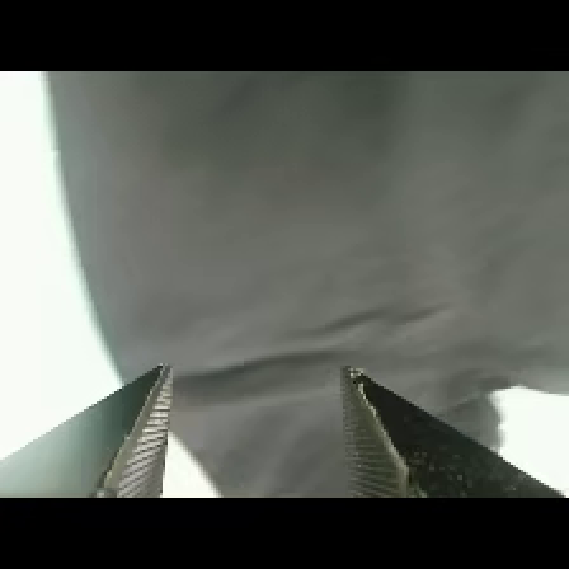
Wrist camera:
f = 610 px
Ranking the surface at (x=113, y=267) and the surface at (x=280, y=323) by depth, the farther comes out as the surface at (x=280, y=323).
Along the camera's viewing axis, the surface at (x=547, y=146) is 10.6 inches out.
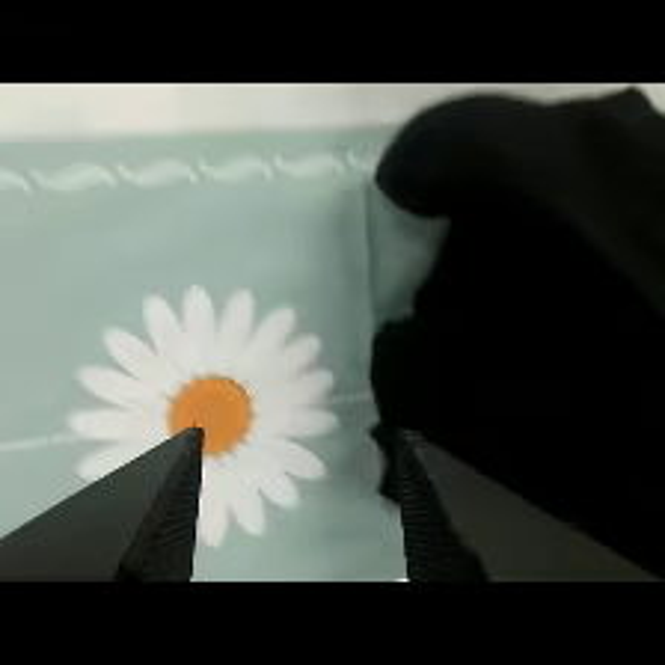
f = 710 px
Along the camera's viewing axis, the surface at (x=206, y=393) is 12.6 inches out.
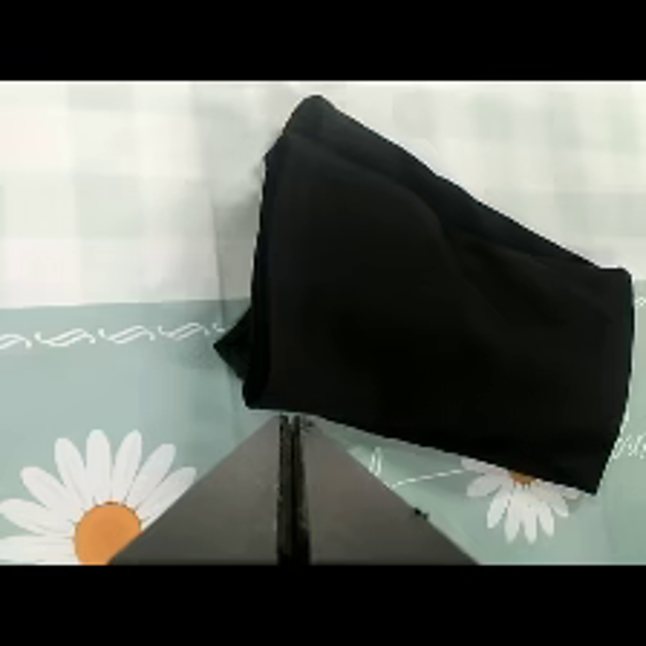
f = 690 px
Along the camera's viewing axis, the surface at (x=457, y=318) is 19.2 inches out.
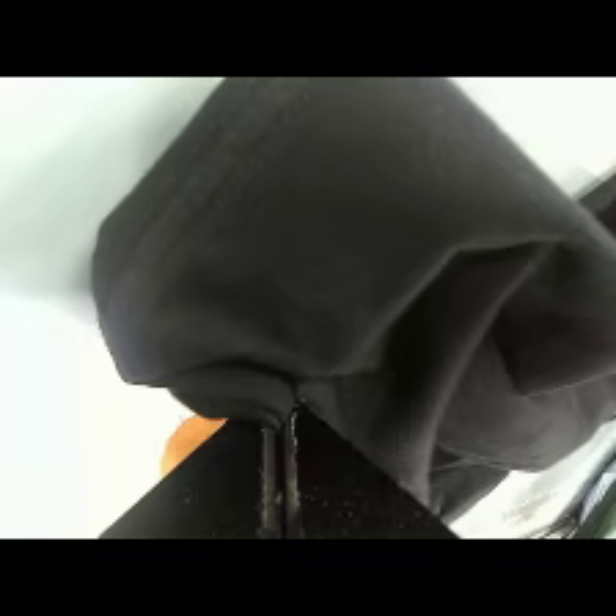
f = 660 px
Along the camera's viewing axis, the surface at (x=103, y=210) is 5.6 inches out.
